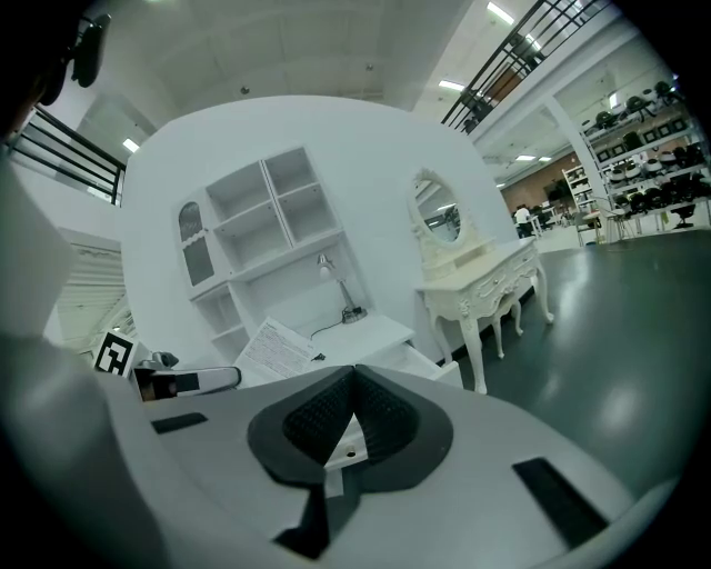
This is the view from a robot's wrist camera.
1. What's the depth of the spot at pixel 343,201 in this frame?
107.6 centimeters
2. Measure the spot at pixel 302,177 to the spot at pixel 417,131, straight line.
116.4 centimeters
3. Can you see the drawer? True or false?
true
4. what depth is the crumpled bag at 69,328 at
not in the image
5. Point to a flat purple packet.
not found
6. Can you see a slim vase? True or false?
false
